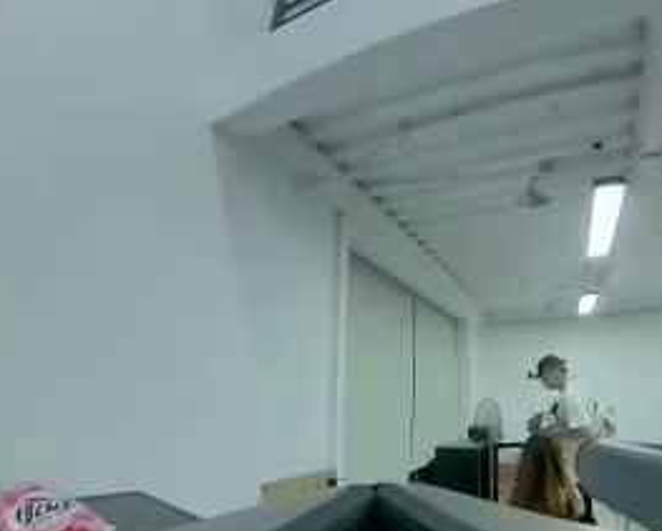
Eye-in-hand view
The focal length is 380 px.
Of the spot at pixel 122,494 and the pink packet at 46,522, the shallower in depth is the pink packet at 46,522.
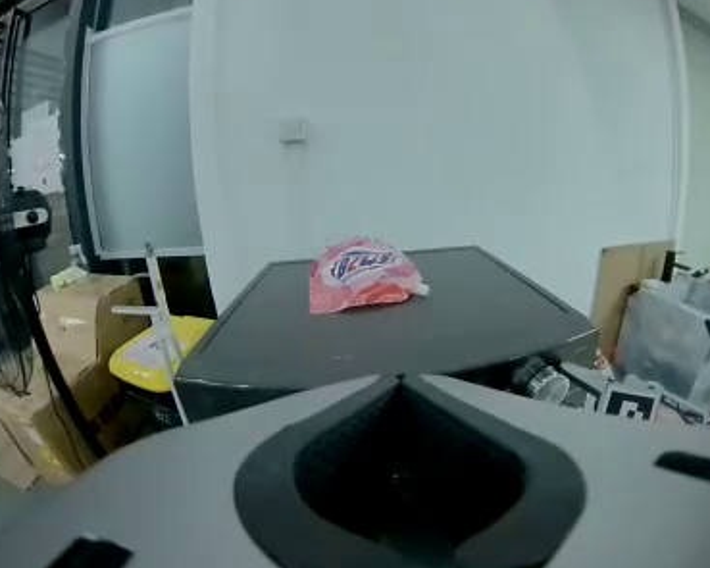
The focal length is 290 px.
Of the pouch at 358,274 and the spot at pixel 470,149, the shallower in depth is the pouch at 358,274.
